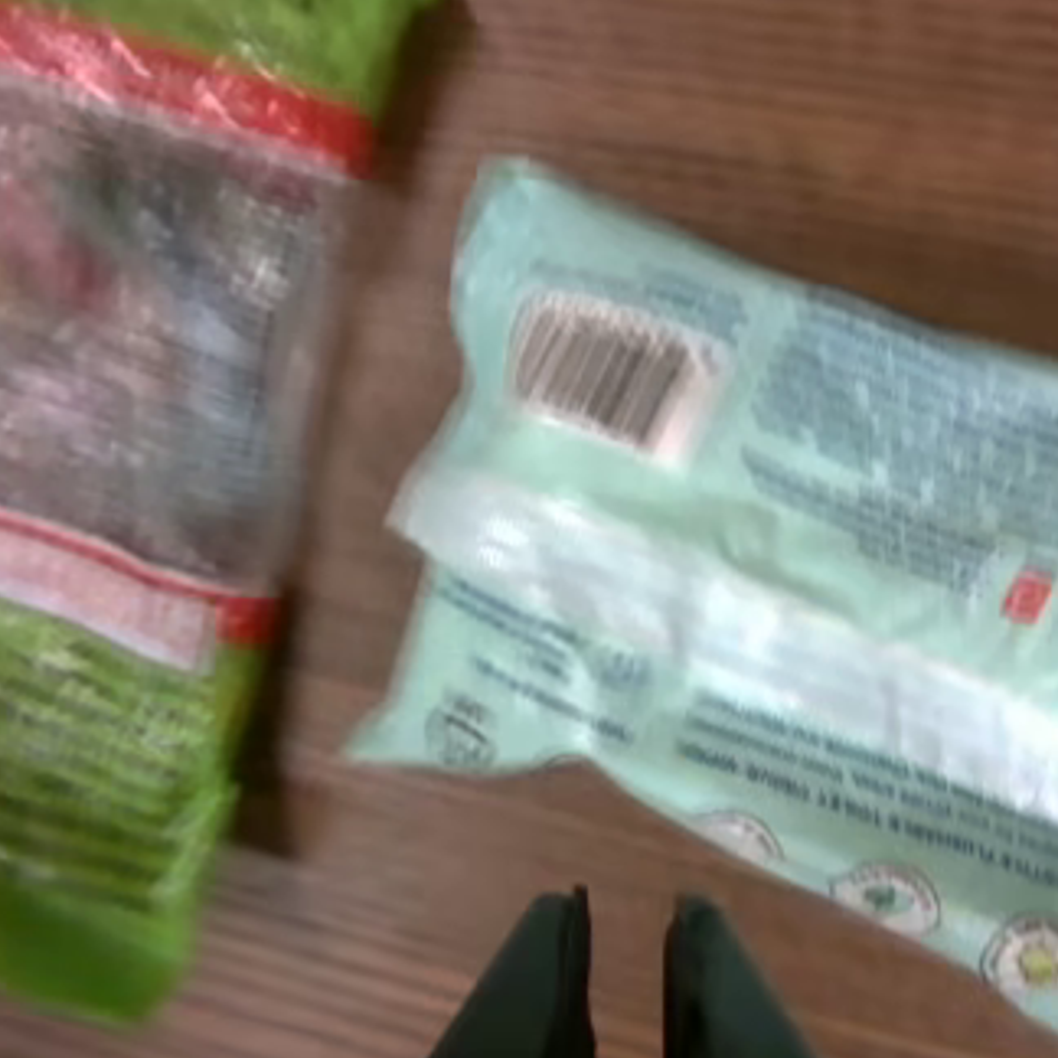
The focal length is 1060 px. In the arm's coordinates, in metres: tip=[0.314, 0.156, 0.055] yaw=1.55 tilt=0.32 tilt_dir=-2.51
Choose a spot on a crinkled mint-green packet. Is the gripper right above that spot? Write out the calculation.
Crinkled mint-green packet: at (942, 622)
Going straight down, the gripper lands at: (682, 786)
Offset right in the image ≈ 0.030 m
Offset up in the image ≈ 0.023 m
Image right, in the arm's axes = (cos(yaw), sin(yaw)) = (cos(1.55), sin(1.55)) = (0.021, 1.000)
Image up, in the arm's axes = (-sin(yaw), cos(yaw)) = (-1.000, 0.021)
Move = offset right · image right + offset up · image up = 0.030 · (0.021, 1.000) + 0.023 · (-1.000, 0.021) = (-0.022, 0.030) m
Target = tip + move = (0.314, 0.156) + (-0.022, 0.030) = (0.292, 0.186) m
Length of the move = √((-0.022)² + 0.030²) = 0.037 m
Lined up (within 0.02 m)? 0.037 ≥ 0.02, so no
